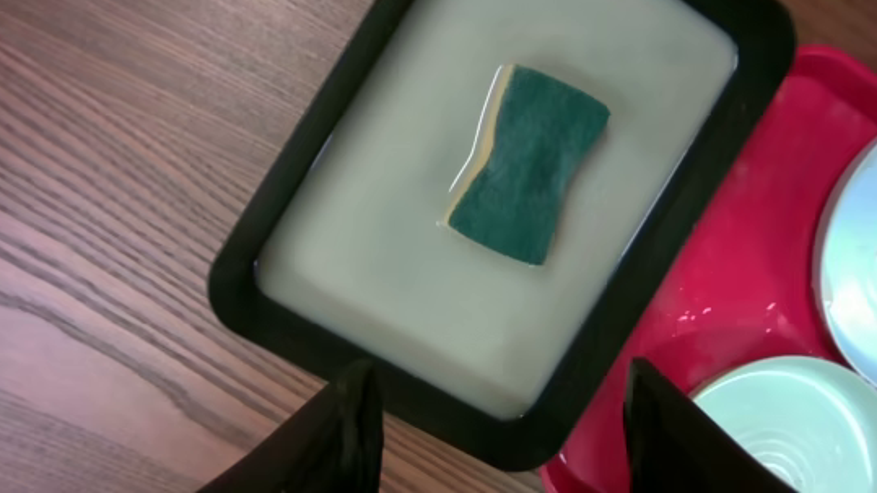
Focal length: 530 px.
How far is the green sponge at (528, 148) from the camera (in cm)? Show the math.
Actual size: about 8.7 cm
Edge pixels: (486, 244), (559, 81)
Size in the image = sqrt((559 - 486)^2 + (244 - 81)^2) = 179 px
Distance = focal length * actual size / size in the image = 530 * 8.7 / 179 = 25.8 cm
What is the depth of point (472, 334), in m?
0.287
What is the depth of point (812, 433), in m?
0.316
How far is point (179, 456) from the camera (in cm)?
27.3
